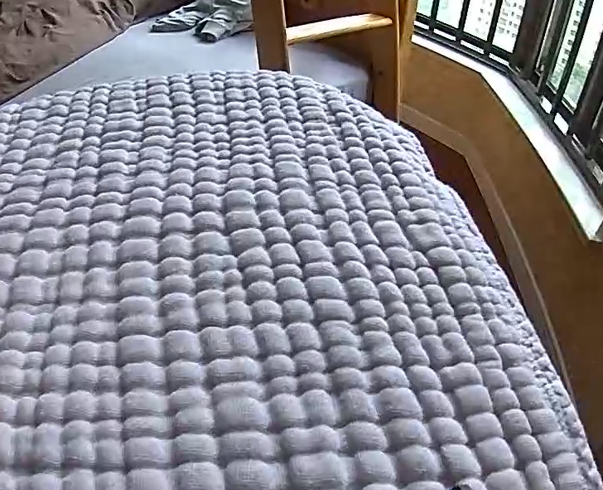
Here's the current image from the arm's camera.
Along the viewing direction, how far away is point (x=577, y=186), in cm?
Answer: 128.5
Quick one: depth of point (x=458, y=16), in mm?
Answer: 1881
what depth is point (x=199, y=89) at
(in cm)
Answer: 26.3
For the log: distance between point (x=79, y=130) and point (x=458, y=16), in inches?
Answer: 79.8
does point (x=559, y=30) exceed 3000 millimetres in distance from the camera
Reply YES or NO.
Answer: NO.
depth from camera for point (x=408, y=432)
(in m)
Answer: 0.127
